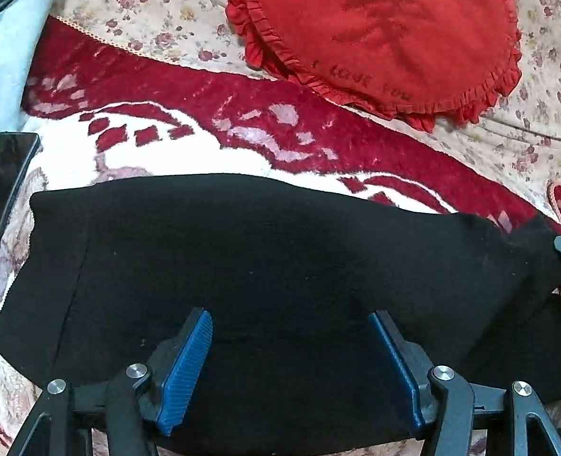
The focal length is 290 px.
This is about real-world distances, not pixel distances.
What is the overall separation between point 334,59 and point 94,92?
277 mm

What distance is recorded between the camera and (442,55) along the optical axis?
0.27 meters

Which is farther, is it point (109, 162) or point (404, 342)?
point (109, 162)

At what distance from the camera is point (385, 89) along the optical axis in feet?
1.06

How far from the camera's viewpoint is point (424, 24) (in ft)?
0.82

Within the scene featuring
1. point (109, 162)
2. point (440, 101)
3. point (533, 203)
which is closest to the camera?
point (109, 162)

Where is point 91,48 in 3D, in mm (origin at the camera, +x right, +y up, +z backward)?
(-236, 228, -257)

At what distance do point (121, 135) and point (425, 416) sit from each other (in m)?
0.26

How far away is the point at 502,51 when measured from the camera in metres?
0.25

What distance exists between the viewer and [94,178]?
0.609 feet

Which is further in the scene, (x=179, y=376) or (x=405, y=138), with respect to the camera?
(x=405, y=138)

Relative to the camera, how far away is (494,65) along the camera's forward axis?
27.3 cm

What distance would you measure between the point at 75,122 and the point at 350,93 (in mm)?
323

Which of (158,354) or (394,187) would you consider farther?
(394,187)

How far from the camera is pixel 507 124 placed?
386mm

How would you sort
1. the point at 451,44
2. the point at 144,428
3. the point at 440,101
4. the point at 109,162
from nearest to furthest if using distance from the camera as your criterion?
1. the point at 144,428
2. the point at 109,162
3. the point at 451,44
4. the point at 440,101

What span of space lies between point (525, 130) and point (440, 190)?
367 millimetres

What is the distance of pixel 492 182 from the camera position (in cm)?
29.7

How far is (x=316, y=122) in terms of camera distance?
256 millimetres

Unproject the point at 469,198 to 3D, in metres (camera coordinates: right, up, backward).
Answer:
(0.197, 0.034, -0.259)

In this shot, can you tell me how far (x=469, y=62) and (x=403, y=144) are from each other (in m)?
0.17

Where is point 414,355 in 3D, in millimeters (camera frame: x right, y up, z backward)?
(43, -40, -80)

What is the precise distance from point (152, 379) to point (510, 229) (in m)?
0.35
